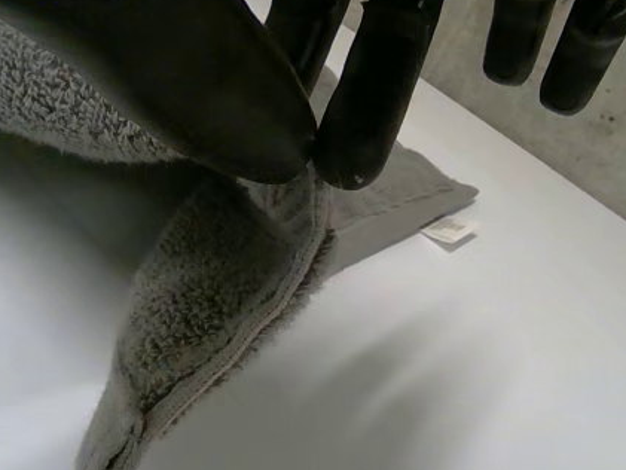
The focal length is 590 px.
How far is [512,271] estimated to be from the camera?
1.435 ft

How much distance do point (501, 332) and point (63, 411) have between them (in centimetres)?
26.5

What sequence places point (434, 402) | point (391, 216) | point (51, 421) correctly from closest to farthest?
point (51, 421)
point (434, 402)
point (391, 216)

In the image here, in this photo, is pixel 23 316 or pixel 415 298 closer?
pixel 23 316

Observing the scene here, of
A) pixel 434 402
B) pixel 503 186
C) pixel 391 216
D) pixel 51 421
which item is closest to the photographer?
pixel 51 421

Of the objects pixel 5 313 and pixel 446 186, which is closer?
pixel 5 313

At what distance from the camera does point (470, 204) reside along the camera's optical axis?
49.2cm

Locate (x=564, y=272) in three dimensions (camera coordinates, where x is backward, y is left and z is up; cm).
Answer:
(-46.7, -20.5, -3.1)

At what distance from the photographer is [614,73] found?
1.939 feet

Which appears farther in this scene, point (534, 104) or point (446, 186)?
point (534, 104)

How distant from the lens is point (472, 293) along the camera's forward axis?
39.7 cm

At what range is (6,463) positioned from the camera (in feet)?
0.711

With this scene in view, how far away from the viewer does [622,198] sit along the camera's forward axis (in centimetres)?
61.1

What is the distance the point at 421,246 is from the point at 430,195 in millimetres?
65

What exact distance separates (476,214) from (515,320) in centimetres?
11.7

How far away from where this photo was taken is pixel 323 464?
26.8 centimetres

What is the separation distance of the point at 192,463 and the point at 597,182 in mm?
542

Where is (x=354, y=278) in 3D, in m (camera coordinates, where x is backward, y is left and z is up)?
(-0.362, -0.026, -0.027)

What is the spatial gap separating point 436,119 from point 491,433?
0.386 metres

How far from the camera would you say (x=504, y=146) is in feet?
2.098

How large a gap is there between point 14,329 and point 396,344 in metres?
0.195

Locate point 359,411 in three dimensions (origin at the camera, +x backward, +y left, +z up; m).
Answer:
(-0.295, -0.023, -0.089)

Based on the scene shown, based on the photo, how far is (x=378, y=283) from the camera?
367 millimetres
